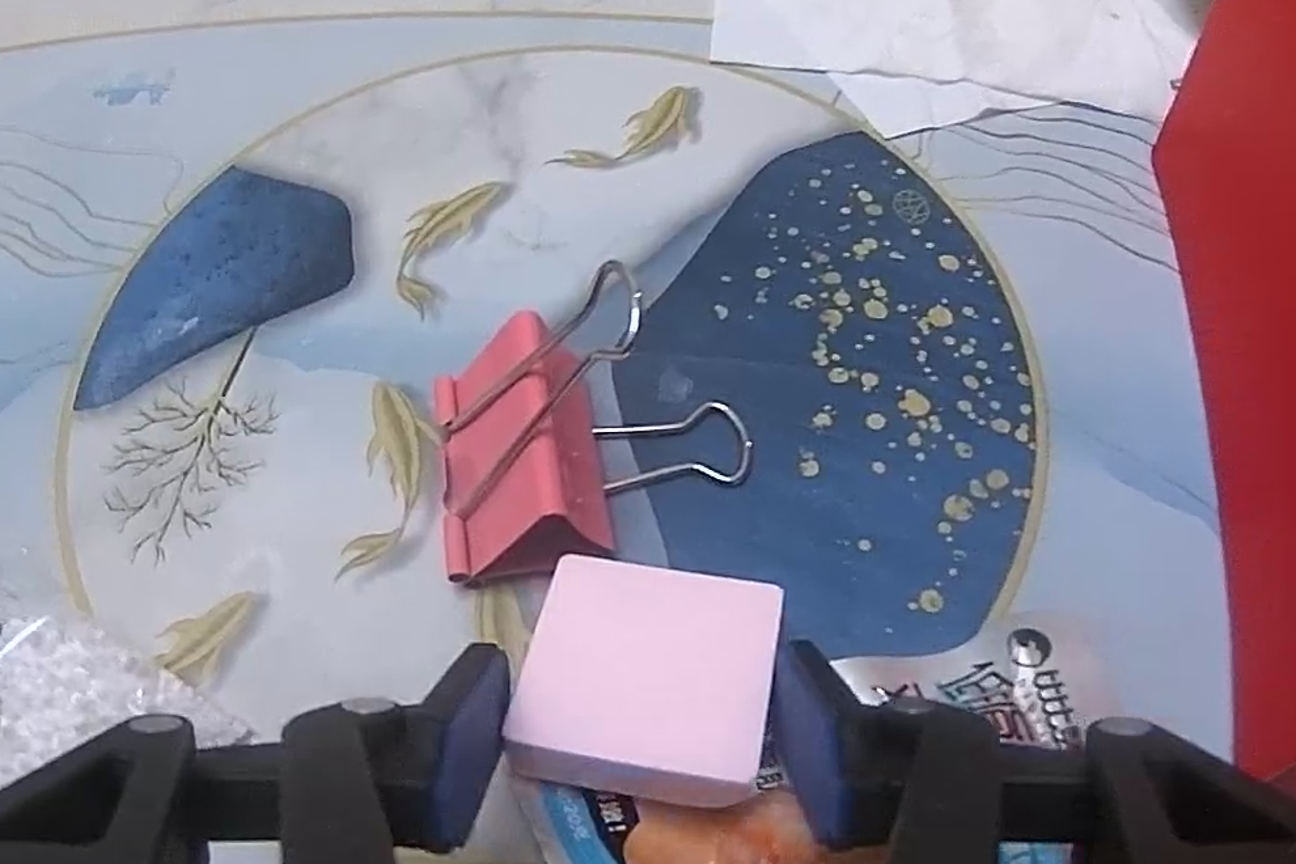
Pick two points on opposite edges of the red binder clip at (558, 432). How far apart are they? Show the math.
Actual size ≈ 4.9 cm
Endpoints: (500, 330), (611, 526)
Apparent size = sqrt((611 - 500)^2 + (526 - 330)^2) = 225 px
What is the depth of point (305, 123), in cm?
28.5
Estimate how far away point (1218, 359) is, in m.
0.218
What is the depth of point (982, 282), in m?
0.245
